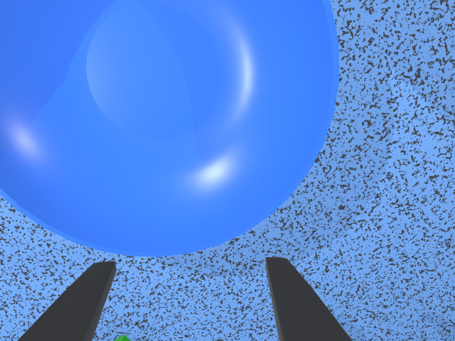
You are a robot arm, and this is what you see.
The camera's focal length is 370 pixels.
To line the gripper up with the bowl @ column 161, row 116, it should move 0.024 meters to the left and 0.020 meters up.
The alignment correction needed for pixel column 443, row 278 in the end effector's frame is 0.181 meters to the right and 0.109 meters down.
Lining my fingers up with pixel column 390, row 148 takes a sideways move of 0.123 meters to the right.
Measured along the approach axis, the fingertips are short of the bowl by 0.117 meters.
Along the tool axis, pixel column 90, row 242 sits beyond the tool tip by 0.070 meters.
The lateral correction needed for pixel column 90, row 242 is to the left.
Along the tool axis, pixel column 390, row 148 sits beyond the tool tip by 0.120 meters.
